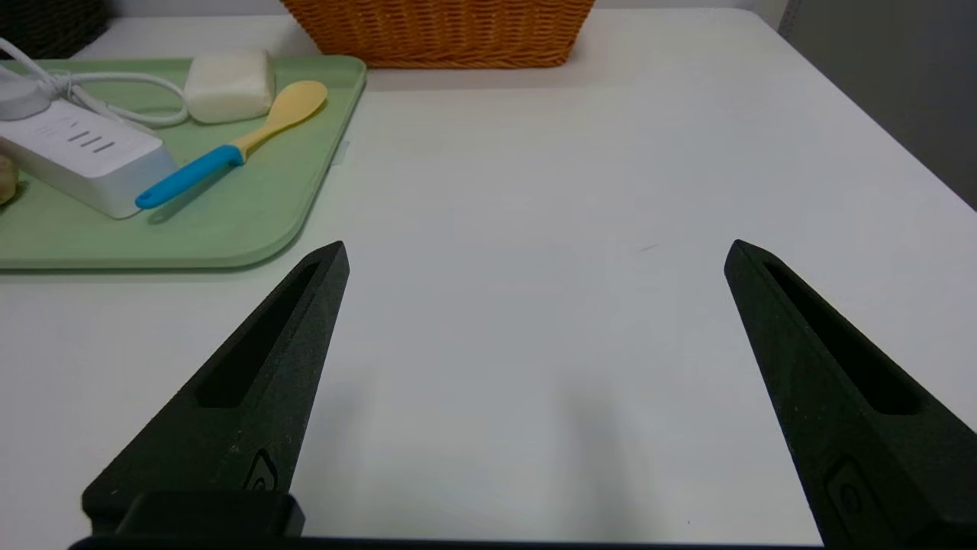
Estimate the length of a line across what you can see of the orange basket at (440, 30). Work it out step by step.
True span ≈ 23.1 cm
Edges: (308, 34), (578, 34)
Apparent span = 578 - 308 = 270 px
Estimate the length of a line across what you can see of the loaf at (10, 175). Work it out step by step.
True span ≈ 2.6 cm
Edges: (10, 159), (10, 201)
Apparent span = 201 - 159 = 42 px
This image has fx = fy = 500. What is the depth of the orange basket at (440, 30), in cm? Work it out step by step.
Distance = focal length · true span / apparent span = 500 · 23.1 / 270 = 42.8 cm
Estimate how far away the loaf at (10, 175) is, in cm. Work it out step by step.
Distance = focal length · true span / apparent span = 500 · 2.6 / 42 = 31.0 cm
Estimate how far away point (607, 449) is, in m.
0.19
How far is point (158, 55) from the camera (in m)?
0.48
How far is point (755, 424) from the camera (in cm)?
20.0
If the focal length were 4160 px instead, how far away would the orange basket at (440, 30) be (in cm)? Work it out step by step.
Distance = focal length · true span / apparent span = 4160 · 23.1 / 270 = 355.9 cm
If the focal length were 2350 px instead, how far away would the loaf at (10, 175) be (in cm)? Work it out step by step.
Distance = focal length · true span / apparent span = 2350 · 2.6 / 42 = 145.5 cm
